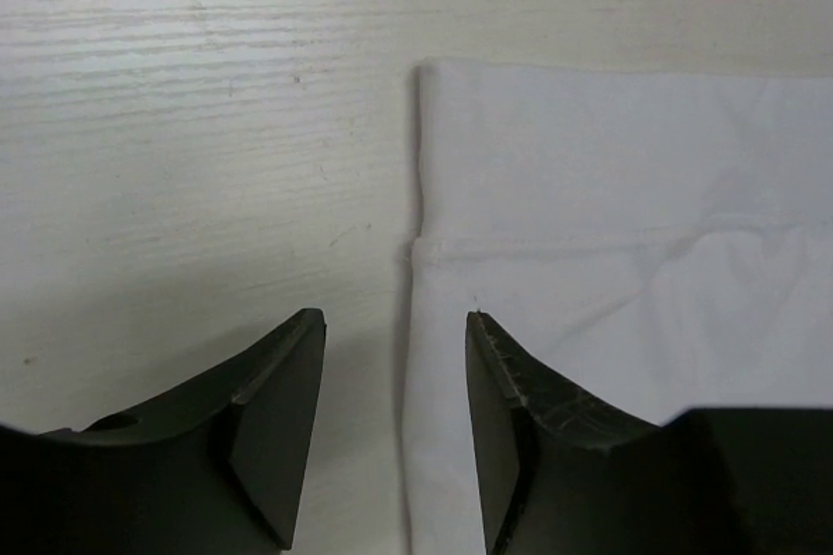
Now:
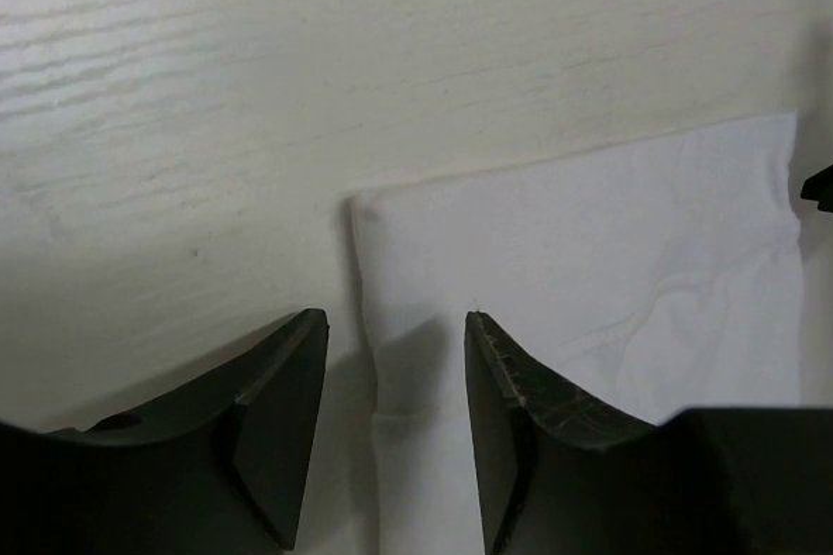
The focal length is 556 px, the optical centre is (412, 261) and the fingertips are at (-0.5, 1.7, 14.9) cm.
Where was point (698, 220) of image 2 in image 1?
[772, 166]
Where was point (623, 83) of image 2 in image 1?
[702, 20]
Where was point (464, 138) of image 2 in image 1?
[530, 37]
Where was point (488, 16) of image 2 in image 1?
out of view
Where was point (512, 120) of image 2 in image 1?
[579, 32]
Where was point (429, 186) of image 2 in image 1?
[491, 69]
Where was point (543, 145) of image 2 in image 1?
[608, 60]
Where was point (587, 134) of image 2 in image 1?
[655, 59]
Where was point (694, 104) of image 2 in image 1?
[783, 54]
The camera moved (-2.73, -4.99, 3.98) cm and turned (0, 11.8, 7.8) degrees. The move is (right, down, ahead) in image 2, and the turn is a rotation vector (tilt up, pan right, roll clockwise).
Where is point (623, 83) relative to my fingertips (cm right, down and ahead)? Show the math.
Same point in image 1: (702, 20)
Lens distortion: small
Without the rotation = (702, 20) rotated by (0, -11.8, -7.8) degrees = (537, 11)
Disparity in x = 537 − 623 = -86 px
Pixels from centre = 537 − 412 = 125 px
Depth = (focal length × move right − pixels from centre × move ahead) / disparity = (556 × (-2.73) − 125 × 3.98) / (-86) = (-1517.88 − 497.5) / (-86) = -2015.38 / (-86) = 23.4 cm
Right of the camera = (x − centre x) × depth / focal length = (623 − 412) × 23.4 / 556 = 8.9 cm
Down from the camera = (y − centre y) × depth / focal length = (83 − 261) × 23.4 / 556 = -7.5 cm
Offset = (right, down, depth) − fingertips = (8.9, -7.5, 23.4) − (-0.5, 1.7, 14.9) = (9.4, -9.2, 8.5) cm
Between the fingers? no
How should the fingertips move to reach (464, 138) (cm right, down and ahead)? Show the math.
Same point in image 1: (530, 37)
Lens distortion: small
Without the rotation = (530, 37) rotated by (0, -11.8, -7.8) degrees = (383, 35)
Disparity in y = 35 − 138 = -103 px
Pixels from centre = 35 − 261 = -226 px
Depth = (focal length × move down − pixels from centre × move ahead) / disparity = (556 × (-4.99) − (-226) × 3.98) / (-103) = (-2774.44 − (-899.48)) / (-103) = -1874.96 / (-103) = 18.2 cm
Right of the camera = (x − centre x) × depth / focal length = (464 − 412) × 18.2 / 556 = 1.7 cm
Down from the camera = (y − centre y) × depth / focal length = (138 − 261) × 18.2 / 556 = -4.0 cm
Offset = (right, down, depth) − fingertips = (1.7, -4.0, 18.2) − (-0.5, 1.7, 14.9) = (2.2, -5.7, 3.3) cm
Between the fingers? no
